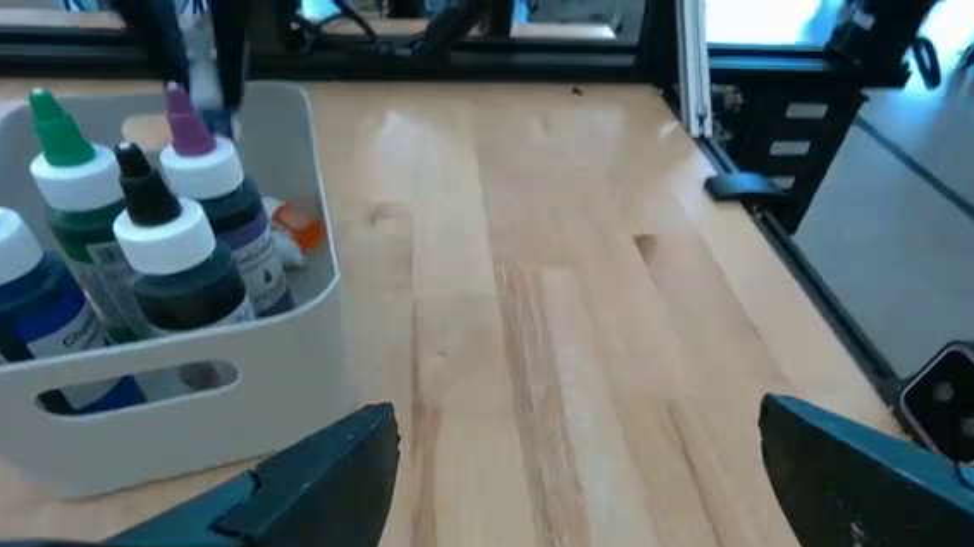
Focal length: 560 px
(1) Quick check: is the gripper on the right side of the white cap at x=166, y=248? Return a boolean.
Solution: true
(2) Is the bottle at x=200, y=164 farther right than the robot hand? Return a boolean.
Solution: false
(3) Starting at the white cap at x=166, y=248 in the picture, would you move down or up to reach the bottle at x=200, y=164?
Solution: up
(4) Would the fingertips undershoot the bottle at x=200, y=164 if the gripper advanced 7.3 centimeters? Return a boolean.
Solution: true
